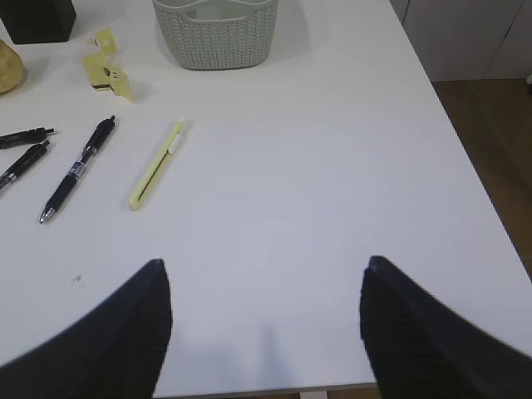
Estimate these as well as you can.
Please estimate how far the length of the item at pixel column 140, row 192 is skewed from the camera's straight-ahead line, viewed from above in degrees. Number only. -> 17
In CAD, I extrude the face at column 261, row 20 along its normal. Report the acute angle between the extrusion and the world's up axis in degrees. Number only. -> 81
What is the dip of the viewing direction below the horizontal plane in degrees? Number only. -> 54
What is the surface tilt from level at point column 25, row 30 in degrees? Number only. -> 90
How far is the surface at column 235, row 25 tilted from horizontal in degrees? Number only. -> 80
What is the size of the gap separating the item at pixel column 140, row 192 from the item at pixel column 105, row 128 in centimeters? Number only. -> 6
